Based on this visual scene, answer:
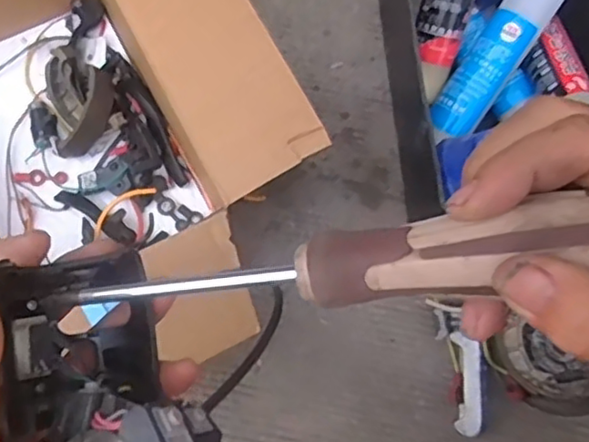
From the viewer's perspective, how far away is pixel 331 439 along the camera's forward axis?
61.9 cm

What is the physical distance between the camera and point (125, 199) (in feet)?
2.044

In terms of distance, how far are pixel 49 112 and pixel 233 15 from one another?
245 mm

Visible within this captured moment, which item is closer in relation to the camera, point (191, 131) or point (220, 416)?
point (191, 131)

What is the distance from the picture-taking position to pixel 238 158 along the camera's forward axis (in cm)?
53.0

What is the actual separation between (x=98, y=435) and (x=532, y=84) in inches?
23.06

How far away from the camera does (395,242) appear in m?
0.204

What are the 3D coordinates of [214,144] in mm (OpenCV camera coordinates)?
(-67, -64, 530)

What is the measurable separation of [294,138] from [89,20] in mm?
312

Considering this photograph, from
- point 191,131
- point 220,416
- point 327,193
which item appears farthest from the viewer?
point 327,193

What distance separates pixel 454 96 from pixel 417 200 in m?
0.110

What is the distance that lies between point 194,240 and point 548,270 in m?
0.369

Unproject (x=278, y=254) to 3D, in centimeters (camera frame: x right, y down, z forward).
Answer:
(-1.8, 3.4, 67.1)

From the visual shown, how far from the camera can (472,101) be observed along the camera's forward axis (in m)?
0.640

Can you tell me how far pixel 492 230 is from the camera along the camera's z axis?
0.640ft

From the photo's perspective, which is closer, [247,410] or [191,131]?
[191,131]

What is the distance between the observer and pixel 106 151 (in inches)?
25.91

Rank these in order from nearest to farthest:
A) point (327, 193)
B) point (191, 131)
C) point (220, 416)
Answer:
point (191, 131)
point (220, 416)
point (327, 193)

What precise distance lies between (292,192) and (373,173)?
0.089 meters

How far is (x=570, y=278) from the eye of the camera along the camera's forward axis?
18.2cm

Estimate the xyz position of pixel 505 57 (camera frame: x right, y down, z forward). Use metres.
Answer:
(0.204, -0.159, 0.626)

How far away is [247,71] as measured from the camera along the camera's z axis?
1.714 ft

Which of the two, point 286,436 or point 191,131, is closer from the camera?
point 191,131
